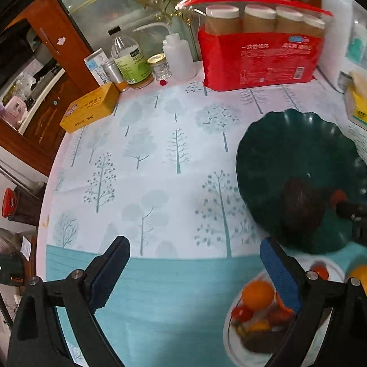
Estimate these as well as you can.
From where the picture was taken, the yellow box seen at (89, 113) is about 39.4 centimeters away.
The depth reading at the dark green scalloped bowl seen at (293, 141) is 24.4 centimeters.
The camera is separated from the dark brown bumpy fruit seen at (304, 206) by 16.0 centimeters.
